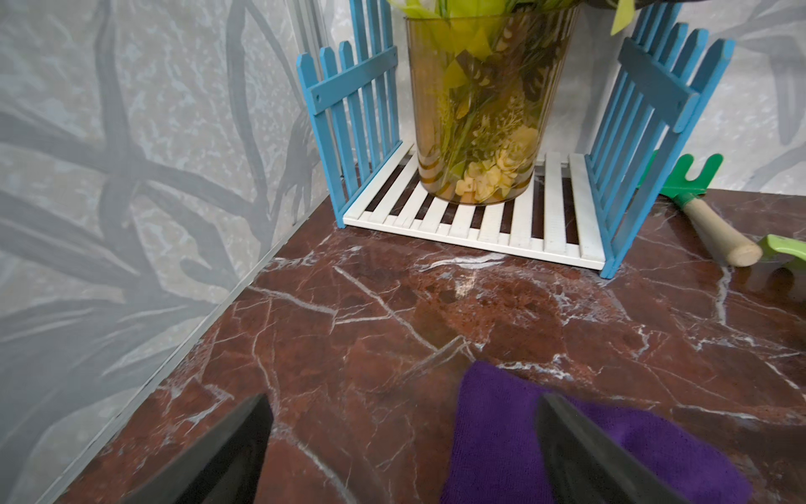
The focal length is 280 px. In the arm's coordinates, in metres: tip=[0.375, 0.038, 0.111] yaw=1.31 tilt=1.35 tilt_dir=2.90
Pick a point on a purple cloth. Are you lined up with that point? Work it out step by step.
Purple cloth: at (496, 459)
Where the gripper would land if it went straight down: (415, 495)
Gap right in the picture ≈ 0.048 m
Gap up in the picture ≈ 0.013 m
Picture right, in the arm's axes = (cos(yaw), sin(yaw)) = (cos(1.31), sin(1.31)) = (0.258, 0.966)
Picture up, in the arm's axes = (-sin(yaw), cos(yaw)) = (-0.966, 0.258)
Move = gap right * picture right + gap up * picture up = 0.048 * (0.258, 0.966) + 0.013 * (-0.966, 0.258) = (0.000, 0.050) m
New position = tip + move = (0.375, 0.038) + (0.000, 0.050) = (0.375, 0.088) m
Distance to move = sqrt(0.000^2 + 0.050^2) = 0.050 m
Lined up (within 0.02 m)? 0.050 >= 0.02, so no
